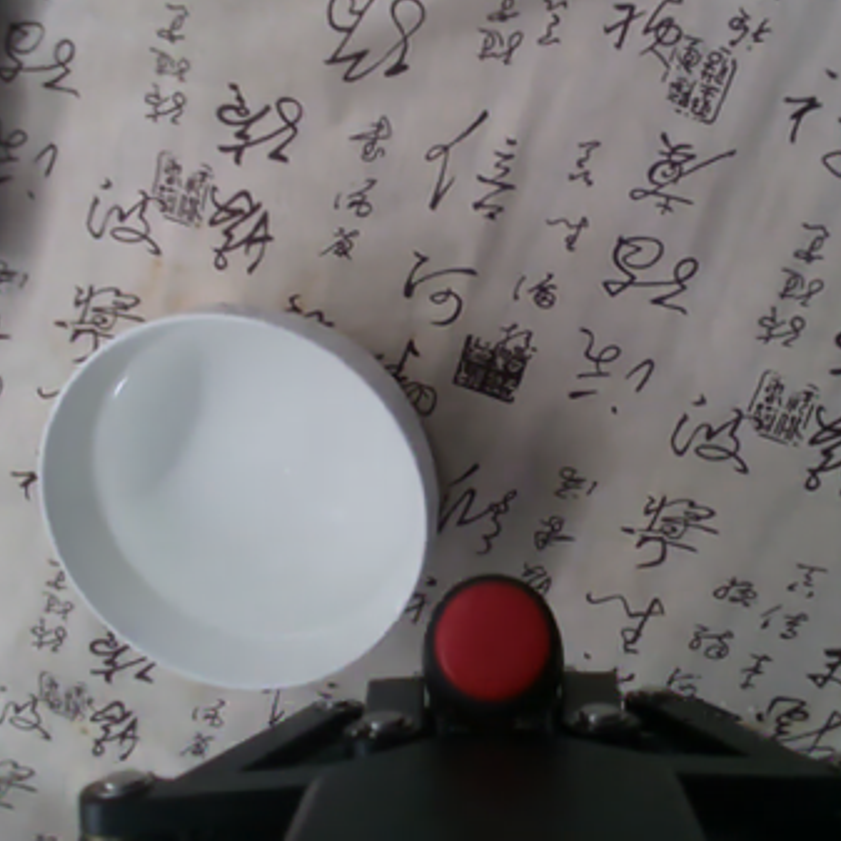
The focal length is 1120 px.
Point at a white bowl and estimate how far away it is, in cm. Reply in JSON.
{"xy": [240, 487], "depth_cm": 56.8}
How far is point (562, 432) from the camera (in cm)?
55.0
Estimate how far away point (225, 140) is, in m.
0.54
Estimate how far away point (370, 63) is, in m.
0.51
